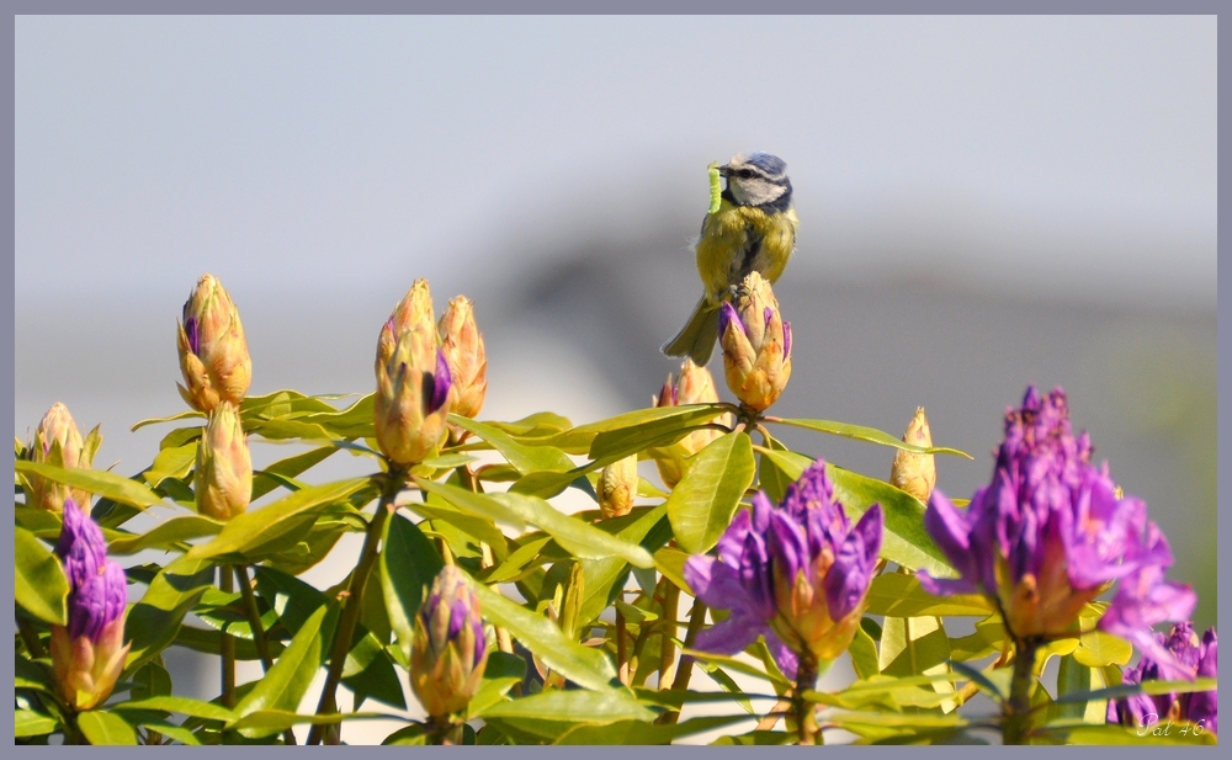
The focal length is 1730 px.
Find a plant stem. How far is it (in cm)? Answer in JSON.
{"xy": [355, 599], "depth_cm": 75.4}
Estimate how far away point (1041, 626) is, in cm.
64.6
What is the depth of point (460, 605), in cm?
68.6
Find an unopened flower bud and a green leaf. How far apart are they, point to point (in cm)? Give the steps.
Unopened flower bud: pixel (89, 615), depth ≈ 73.0 cm
Green leaf: pixel (867, 436), depth ≈ 87.2 cm
Gap across the image ≈ 35.7 cm
Depth gap = 87.2 - 73.0 = 14.2 cm
Distance = sqrt(gap across the image^2 + depth gap^2) = sqrt(35.7^2 + 14.2^2) = 38.4 cm
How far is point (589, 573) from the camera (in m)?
0.858
